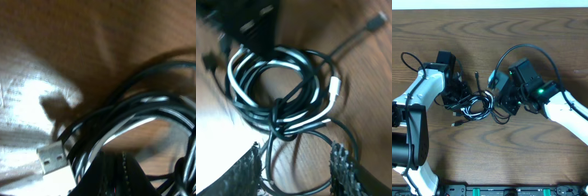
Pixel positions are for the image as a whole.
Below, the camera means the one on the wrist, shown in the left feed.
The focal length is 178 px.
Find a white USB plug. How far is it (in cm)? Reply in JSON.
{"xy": [53, 158], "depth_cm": 8.6}
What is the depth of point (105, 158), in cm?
8.5
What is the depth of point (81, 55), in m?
0.082
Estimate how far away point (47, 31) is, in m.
0.071
